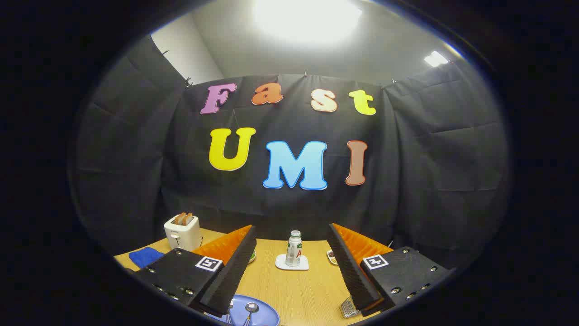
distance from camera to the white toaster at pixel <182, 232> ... 41.2 centimetres
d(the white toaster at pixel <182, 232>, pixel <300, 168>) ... 67.8 centimetres
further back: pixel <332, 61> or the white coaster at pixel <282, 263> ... pixel <332, 61>
